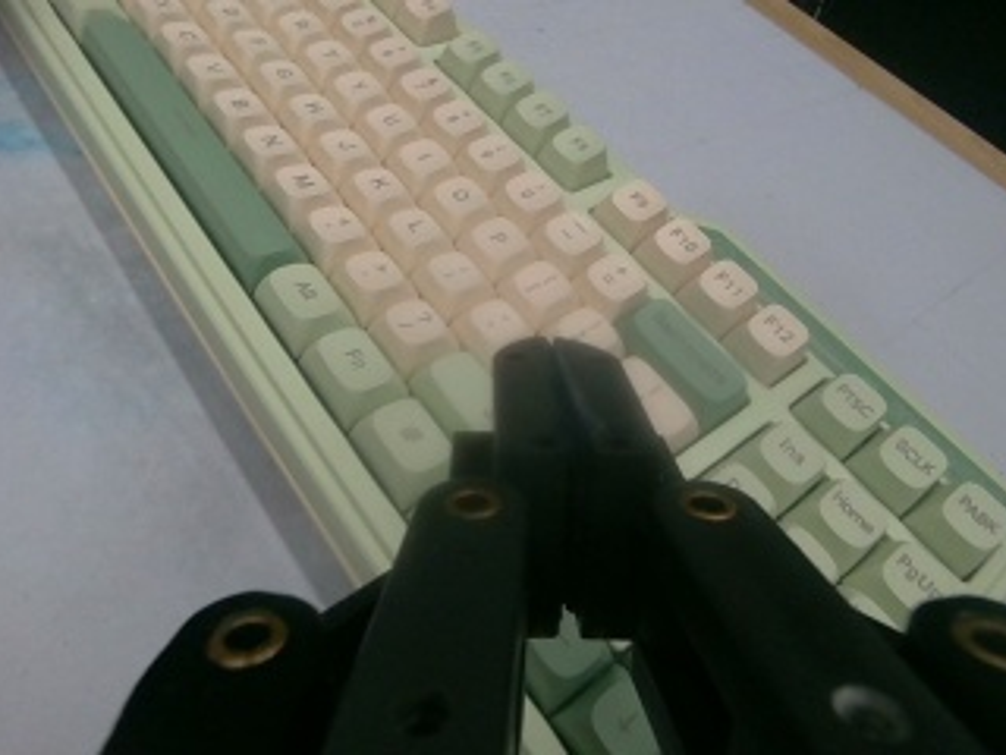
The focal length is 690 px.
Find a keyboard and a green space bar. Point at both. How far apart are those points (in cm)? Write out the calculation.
Keyboard: pixel (388, 215), depth: about 19.2 cm
Green space bar: pixel (253, 240), depth: about 17.4 cm
Difference in the image plane: about 3.3 cm
Depth difference = 19.2 - 17.4 = 1.8 cm
Distance = sqrt(difference in the image plane^2 + depth difference^2) = sqrt(3.3^2 + 1.8^2) = 3.8 cm
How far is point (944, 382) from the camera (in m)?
0.25
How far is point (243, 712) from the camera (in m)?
0.05
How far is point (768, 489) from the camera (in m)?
0.16
